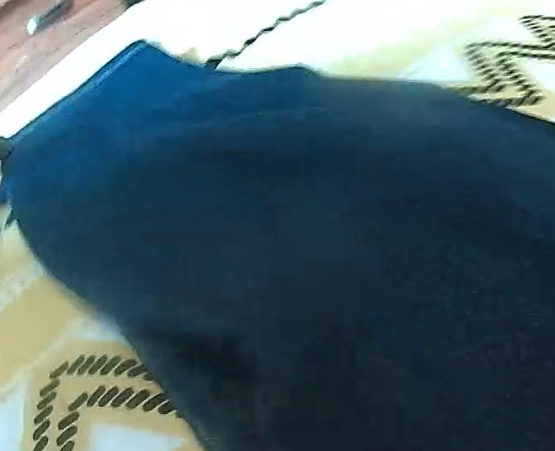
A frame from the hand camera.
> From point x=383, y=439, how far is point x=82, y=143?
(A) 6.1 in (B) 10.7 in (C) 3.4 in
(B)
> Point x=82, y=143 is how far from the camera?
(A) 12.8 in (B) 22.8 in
(A)
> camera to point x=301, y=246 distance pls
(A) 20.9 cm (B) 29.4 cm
(A)
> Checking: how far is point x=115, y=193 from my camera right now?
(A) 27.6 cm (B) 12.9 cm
(A)
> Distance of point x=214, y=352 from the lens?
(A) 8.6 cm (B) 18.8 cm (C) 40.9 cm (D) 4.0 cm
(B)
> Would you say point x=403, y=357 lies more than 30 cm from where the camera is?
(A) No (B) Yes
(A)
